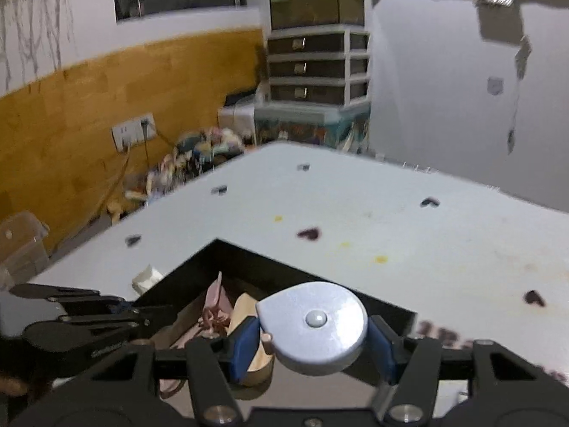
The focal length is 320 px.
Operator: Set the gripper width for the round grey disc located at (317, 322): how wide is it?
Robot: approximately 3.9 cm
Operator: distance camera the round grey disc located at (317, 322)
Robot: approximately 12.5 cm
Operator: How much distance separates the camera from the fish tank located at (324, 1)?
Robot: approximately 82.0 cm
